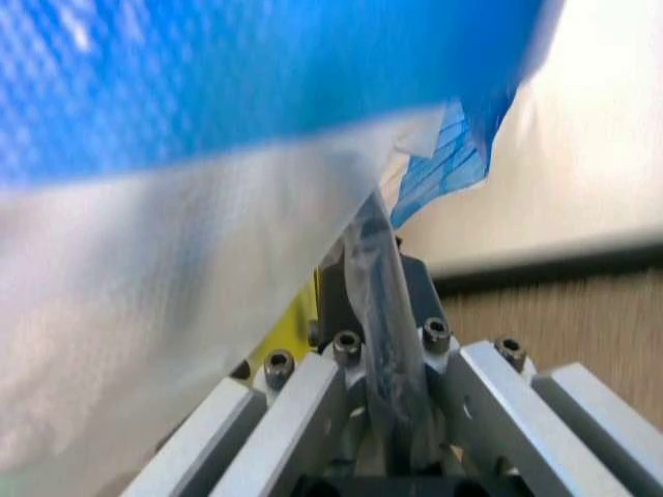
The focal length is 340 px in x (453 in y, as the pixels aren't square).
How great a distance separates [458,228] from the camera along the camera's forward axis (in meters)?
0.440

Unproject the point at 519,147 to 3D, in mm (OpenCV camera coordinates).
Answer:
(209, -85, 365)

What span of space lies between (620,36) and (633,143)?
0.087 m

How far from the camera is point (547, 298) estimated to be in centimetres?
43.5

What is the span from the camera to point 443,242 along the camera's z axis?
459 millimetres

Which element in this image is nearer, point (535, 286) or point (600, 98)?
point (600, 98)

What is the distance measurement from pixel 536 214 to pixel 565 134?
0.265 ft

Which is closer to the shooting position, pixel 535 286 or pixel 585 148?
pixel 585 148

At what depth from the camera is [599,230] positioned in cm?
38.8

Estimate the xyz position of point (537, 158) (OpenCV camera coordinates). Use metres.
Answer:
(0.230, -0.076, 0.367)

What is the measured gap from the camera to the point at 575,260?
41.5 centimetres

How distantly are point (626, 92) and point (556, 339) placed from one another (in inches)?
8.39

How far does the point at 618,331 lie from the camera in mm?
378

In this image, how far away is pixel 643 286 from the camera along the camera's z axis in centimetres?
39.1

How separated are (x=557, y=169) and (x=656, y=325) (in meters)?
0.168

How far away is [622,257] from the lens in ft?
1.300

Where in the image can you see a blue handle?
(260, 71)

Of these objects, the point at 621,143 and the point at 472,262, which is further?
the point at 472,262
